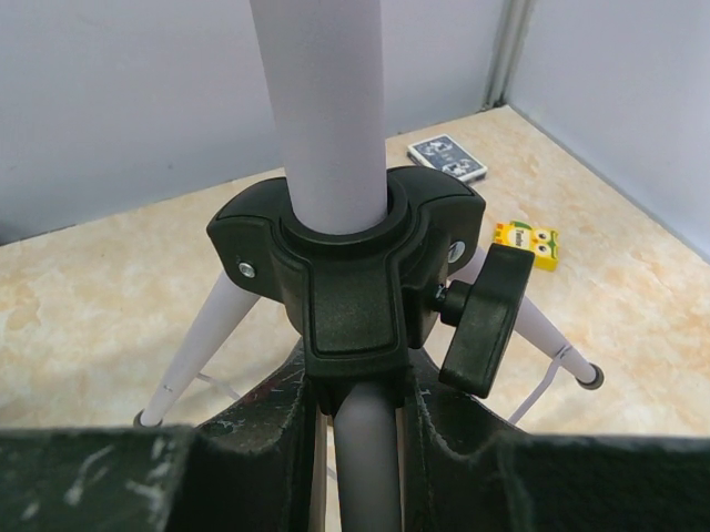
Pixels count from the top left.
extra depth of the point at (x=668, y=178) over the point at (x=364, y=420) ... 475 millimetres
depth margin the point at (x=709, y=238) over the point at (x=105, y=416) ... 148 millimetres
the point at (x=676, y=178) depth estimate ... 565 millimetres
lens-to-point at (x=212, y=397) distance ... 413 millimetres
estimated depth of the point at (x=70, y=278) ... 494 millimetres
